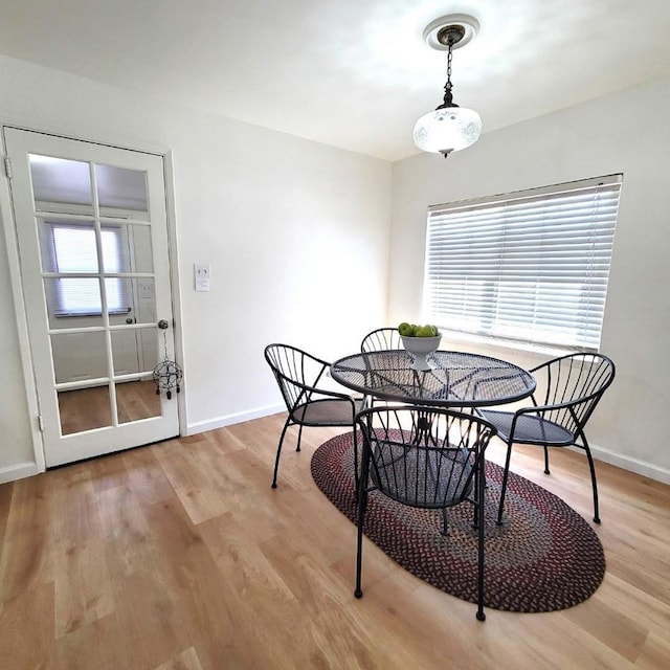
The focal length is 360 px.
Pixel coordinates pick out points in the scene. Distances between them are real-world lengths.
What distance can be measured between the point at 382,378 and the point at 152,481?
157 cm

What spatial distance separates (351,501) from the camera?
1992 millimetres

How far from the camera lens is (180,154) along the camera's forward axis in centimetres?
253

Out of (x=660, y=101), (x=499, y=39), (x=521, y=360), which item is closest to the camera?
(x=499, y=39)

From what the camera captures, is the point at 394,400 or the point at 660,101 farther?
the point at 660,101

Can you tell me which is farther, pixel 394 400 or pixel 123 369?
pixel 123 369

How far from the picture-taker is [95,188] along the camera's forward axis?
2256mm

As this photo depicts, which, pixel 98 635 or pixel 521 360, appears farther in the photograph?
pixel 521 360

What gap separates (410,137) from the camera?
3.09 meters

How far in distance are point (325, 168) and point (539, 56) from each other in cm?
181

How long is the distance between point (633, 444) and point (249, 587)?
2497 mm

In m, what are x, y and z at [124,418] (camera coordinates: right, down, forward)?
(-1.50, 0.59, 2.54)

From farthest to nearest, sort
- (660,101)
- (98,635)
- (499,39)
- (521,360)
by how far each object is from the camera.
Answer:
(521,360), (660,101), (499,39), (98,635)

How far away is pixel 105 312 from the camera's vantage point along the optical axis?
93.6 inches

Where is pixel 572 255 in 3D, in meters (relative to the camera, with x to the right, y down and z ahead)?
(1.69, -0.56, 2.54)

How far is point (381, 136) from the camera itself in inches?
120

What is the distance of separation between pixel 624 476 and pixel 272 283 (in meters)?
2.87

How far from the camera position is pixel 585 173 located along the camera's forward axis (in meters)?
2.42

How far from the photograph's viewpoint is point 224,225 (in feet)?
9.14

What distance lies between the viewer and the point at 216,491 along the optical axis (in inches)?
83.1

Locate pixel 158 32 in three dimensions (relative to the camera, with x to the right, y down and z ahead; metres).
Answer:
(-0.87, -1.49, 1.77)

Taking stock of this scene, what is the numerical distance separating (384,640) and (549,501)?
50.4 inches

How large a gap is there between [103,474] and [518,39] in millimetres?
3384
